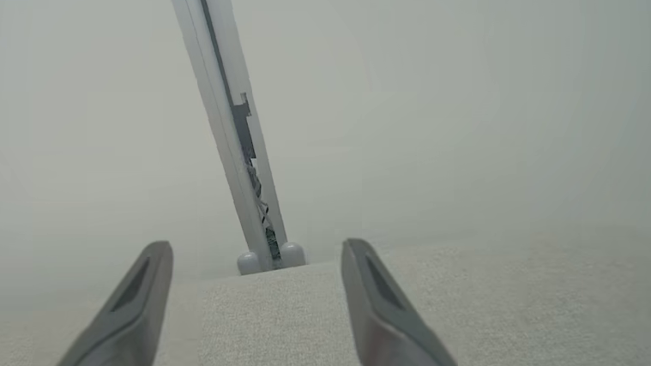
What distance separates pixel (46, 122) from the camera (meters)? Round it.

0.60 m from the camera.

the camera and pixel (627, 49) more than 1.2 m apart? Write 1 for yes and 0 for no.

0

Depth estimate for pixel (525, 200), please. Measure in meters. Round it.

I'd estimate 0.71 m.

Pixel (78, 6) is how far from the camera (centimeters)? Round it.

It's 55 cm away.

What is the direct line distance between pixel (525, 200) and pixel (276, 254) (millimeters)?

About 405 mm, straight-line.

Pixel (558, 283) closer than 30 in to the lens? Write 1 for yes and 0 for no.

1

